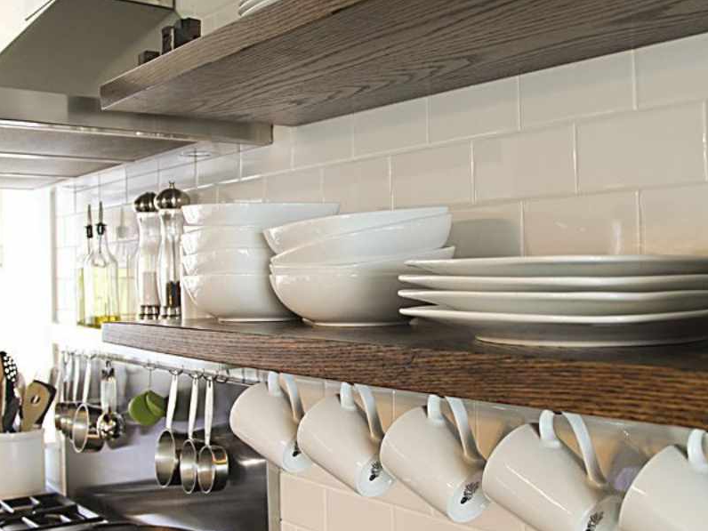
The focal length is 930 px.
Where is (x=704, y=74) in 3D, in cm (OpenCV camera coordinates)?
(37, -20, 97)

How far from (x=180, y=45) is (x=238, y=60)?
7.6 inches

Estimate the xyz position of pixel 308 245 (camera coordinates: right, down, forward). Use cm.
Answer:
(-5, -2, 111)

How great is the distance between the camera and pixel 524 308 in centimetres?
81

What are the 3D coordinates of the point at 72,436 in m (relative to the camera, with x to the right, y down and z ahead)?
(-0.75, 0.45, 2.48)

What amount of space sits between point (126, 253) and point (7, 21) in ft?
2.29

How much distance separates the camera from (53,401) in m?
2.81

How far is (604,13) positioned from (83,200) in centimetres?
197

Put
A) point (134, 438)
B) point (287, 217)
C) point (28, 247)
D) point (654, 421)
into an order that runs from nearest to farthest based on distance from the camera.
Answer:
point (654, 421)
point (287, 217)
point (134, 438)
point (28, 247)

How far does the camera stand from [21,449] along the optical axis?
2.58 metres

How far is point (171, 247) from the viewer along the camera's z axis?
76.8 inches

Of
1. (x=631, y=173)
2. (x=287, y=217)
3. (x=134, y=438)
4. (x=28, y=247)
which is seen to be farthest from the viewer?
(x=28, y=247)

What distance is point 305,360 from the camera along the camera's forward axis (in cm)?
101

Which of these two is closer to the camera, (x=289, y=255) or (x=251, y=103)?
(x=289, y=255)

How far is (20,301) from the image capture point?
3.03 metres

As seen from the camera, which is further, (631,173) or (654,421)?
(631,173)

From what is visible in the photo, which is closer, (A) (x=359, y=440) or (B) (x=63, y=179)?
(A) (x=359, y=440)

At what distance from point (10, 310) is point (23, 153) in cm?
122

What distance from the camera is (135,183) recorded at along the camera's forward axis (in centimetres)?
227

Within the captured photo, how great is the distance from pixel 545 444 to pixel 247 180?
983mm

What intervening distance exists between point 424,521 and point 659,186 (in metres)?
0.62

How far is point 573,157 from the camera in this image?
1.12 metres

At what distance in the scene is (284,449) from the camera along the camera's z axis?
1311 millimetres
